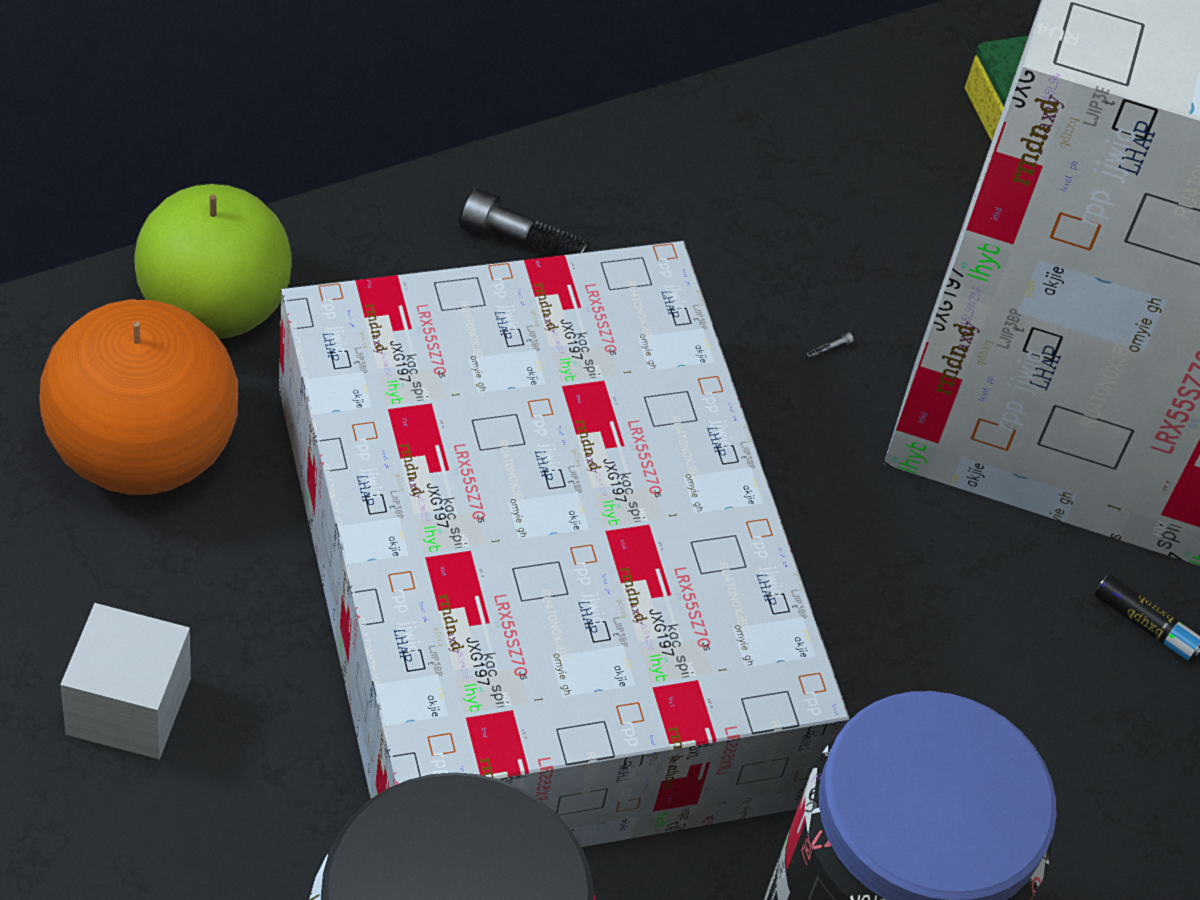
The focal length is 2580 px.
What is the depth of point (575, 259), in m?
0.993
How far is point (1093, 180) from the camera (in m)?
0.880
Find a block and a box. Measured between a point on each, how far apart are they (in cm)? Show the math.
Block: at (126, 680), depth ≈ 89.6 cm
Box: at (554, 541), depth ≈ 91.5 cm
Gap in the image plane ≈ 15.6 cm
Depth gap = 91.5 - 89.6 = 1.9 cm
Straight-line distance = sqrt(gap in the image plane^2 + depth gap^2) = sqrt(15.6^2 + 1.9^2) = 15.7 cm
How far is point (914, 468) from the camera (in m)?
1.028
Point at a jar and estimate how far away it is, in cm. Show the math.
Pixel: (921, 808)
Opposite edges: (803, 795), (1054, 795)
Apparent size = 1054 - 803 = 251 px
Physical size ≈ 8.0 cm
Depth = focal length * physical size / apparent size = 2580 * 8.0 / 251 = 82.2 cm
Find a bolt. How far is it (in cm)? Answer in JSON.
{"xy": [831, 345], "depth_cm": 106.1}
